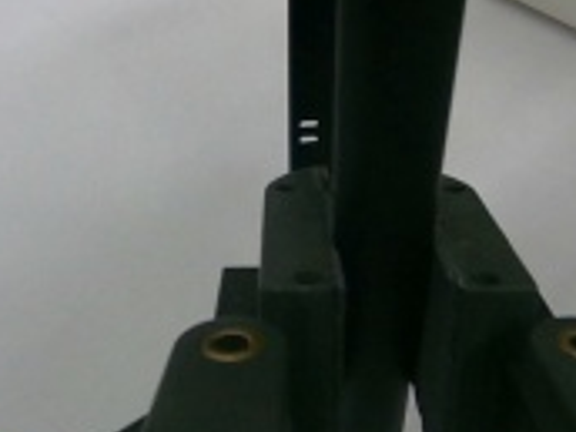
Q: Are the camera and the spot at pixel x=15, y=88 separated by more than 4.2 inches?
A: yes
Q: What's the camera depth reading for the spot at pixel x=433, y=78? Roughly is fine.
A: ~3 inches
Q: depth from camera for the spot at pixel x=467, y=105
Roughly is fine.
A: ~10 inches
